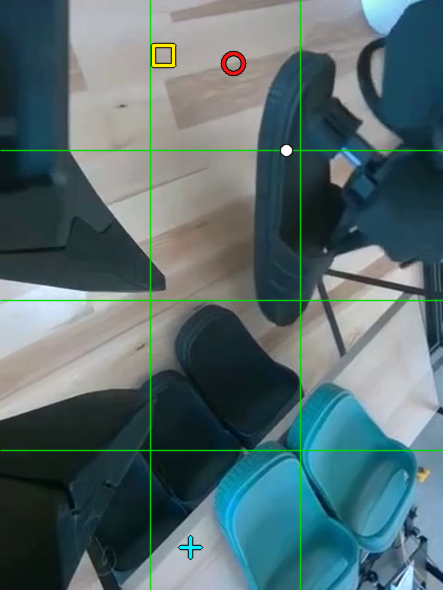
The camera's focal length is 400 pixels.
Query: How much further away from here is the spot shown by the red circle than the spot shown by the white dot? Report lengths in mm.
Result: 119
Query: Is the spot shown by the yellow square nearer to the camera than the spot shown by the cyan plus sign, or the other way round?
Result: spot shown by the cyan plus sign
